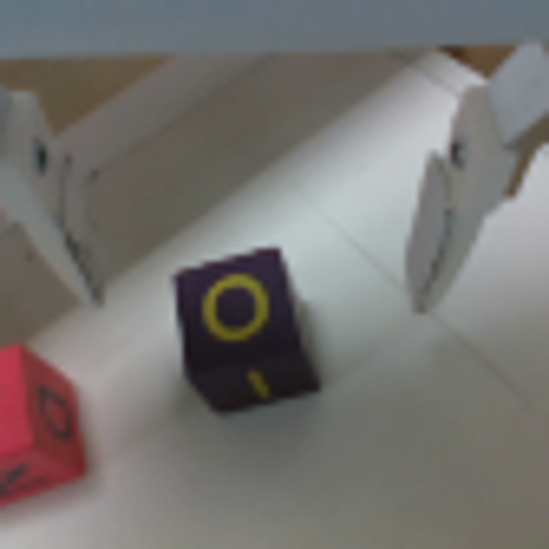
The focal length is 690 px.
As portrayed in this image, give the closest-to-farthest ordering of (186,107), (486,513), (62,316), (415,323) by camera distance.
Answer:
1. (486,513)
2. (415,323)
3. (62,316)
4. (186,107)

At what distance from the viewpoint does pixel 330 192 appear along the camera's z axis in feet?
0.83

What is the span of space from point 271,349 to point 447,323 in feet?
0.21

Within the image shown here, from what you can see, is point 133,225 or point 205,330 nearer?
point 205,330

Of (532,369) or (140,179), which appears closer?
(532,369)

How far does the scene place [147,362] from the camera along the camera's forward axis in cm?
23.5

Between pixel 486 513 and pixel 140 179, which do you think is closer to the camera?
pixel 486 513

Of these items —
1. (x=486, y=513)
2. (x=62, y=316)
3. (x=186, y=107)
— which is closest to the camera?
(x=486, y=513)

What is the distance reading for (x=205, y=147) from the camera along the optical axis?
278 millimetres

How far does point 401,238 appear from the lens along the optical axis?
238mm

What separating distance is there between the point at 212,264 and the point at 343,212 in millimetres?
62

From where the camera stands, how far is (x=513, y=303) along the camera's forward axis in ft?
0.72

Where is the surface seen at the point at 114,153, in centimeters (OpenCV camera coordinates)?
(-6.8, -5.0, 28.0)

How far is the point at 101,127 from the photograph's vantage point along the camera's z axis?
0.861ft

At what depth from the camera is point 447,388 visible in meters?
0.21

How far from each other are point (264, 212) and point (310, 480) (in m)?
0.10

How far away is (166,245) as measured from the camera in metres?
0.26

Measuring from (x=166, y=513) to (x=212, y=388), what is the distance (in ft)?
0.14

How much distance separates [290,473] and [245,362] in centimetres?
4.1

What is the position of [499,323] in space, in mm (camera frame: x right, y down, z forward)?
(68, 15, 216)

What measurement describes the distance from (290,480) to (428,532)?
0.04 metres

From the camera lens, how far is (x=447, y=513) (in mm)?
190

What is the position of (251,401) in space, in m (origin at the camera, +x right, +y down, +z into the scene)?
(-0.009, 0.039, 0.213)
